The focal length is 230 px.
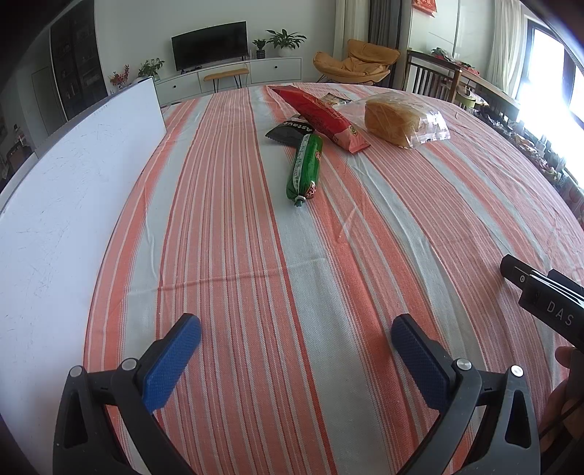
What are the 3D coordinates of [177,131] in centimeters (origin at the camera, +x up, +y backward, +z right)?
(18.1, -27.1, -17.8)

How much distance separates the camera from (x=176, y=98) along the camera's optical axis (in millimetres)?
1888

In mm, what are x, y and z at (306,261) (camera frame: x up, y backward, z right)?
(-6, -135, 7)

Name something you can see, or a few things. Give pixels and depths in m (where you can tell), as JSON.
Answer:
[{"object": "orange-and-grey striped tablecloth", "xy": [225, 234], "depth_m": 0.149}, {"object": "long red foil bag", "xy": [320, 116], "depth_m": 0.213}, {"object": "black crinkled pouch", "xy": [288, 131], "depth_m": 0.221}, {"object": "clear-bagged bread loaf", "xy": [398, 118]}, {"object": "green sausage-shaped tube pack", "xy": [305, 166], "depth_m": 0.159}, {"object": "white flat board", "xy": [70, 189]}]

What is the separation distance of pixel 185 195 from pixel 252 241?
8.5cm

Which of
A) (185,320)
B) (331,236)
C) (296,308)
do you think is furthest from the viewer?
(331,236)

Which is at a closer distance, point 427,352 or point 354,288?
point 427,352

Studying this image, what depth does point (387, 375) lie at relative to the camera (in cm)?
9.4

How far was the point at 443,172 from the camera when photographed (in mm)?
205

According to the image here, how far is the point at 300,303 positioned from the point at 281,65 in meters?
2.779

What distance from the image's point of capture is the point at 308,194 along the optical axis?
152mm

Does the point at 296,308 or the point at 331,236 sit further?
the point at 331,236

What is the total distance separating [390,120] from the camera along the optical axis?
0.210 metres

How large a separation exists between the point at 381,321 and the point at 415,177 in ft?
0.514

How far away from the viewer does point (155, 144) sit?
0.236 meters

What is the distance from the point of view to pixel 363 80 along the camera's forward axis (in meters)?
1.382

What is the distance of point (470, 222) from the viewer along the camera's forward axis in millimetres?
157

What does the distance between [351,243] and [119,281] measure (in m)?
0.166
